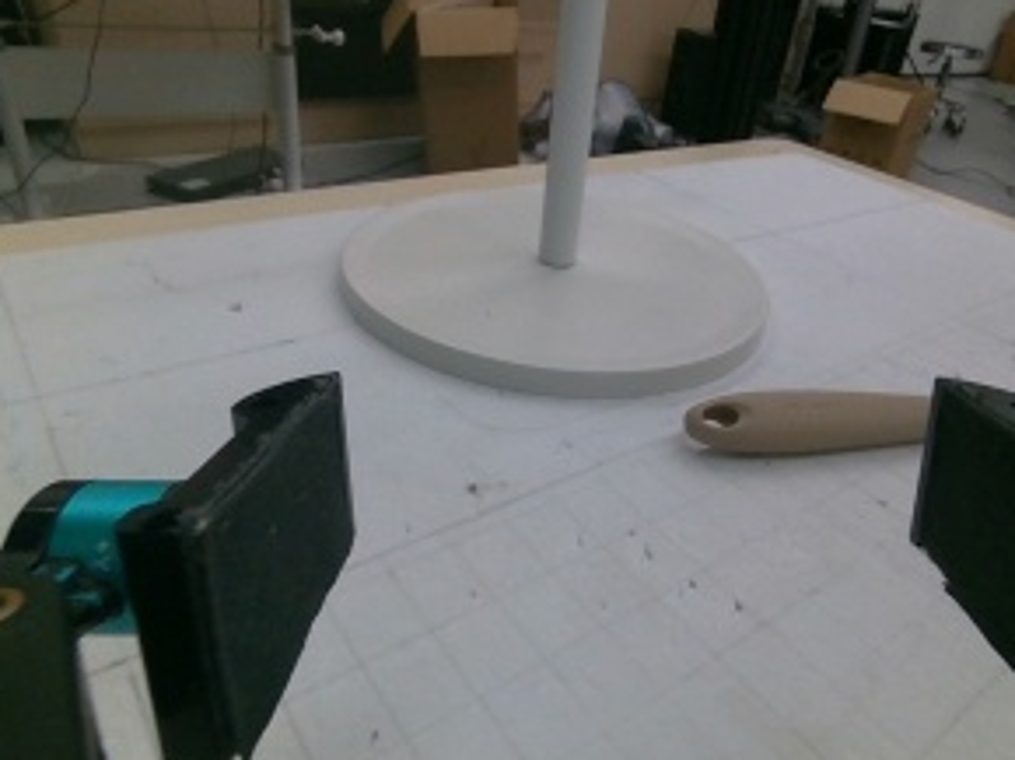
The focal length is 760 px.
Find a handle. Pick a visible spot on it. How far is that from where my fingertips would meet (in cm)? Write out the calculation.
Where the fingertips would meet: pixel (625, 432), depth ≈ 11.4 cm
Handle: pixel (768, 422), depth ≈ 27.3 cm
Forward = object depth - fingertip depth = 27.3 - 11.4 = 15.9 cm
Right of the fingertips ≈ 6.5 cm
Down from the fingertips ≈ 0.7 cm
Distance = √(forward² + right² + down²) = √(15.9² + 6.5² + 0.7²) = 17.2 cm
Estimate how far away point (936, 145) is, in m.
3.72
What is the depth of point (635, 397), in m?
0.30
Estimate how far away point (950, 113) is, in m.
4.04
